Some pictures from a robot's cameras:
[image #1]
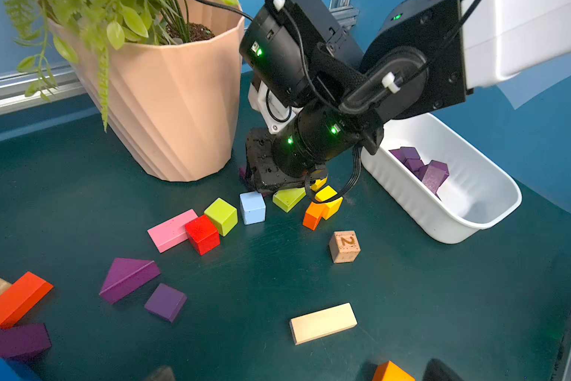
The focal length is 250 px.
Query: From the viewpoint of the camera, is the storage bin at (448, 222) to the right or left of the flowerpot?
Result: right
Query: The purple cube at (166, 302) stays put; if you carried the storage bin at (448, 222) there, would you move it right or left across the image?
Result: left
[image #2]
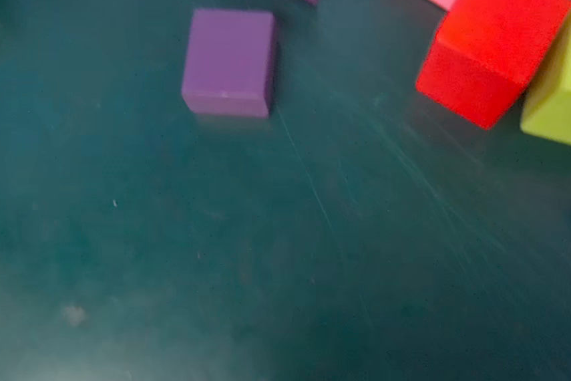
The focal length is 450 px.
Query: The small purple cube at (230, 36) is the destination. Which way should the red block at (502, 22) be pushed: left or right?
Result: left
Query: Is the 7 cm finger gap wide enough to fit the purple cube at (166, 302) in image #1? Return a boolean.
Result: true
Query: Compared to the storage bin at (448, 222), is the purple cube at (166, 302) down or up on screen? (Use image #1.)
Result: down
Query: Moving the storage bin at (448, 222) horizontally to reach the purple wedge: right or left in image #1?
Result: left
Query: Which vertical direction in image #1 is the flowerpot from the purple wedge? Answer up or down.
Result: up
